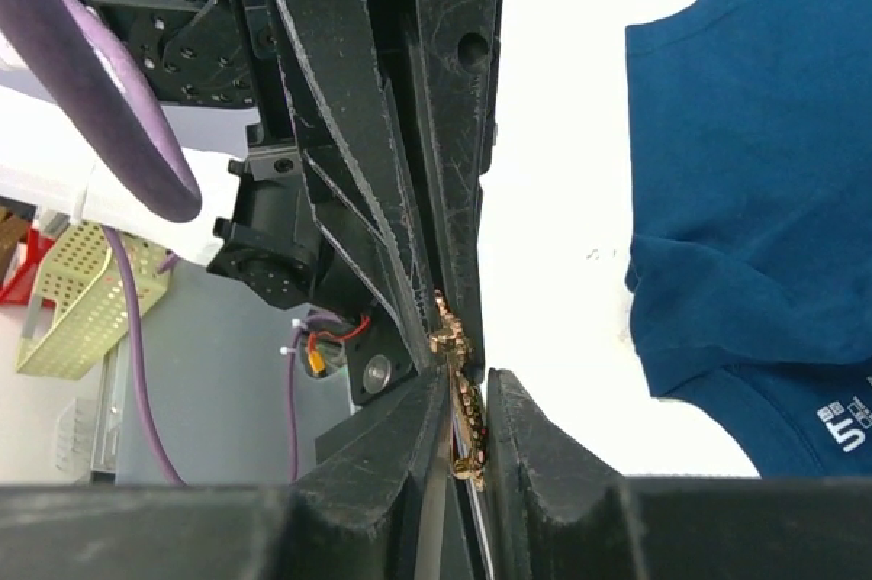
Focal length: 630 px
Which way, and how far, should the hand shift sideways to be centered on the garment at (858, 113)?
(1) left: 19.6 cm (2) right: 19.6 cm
2
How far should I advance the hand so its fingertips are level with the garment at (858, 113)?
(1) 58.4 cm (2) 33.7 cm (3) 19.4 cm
3
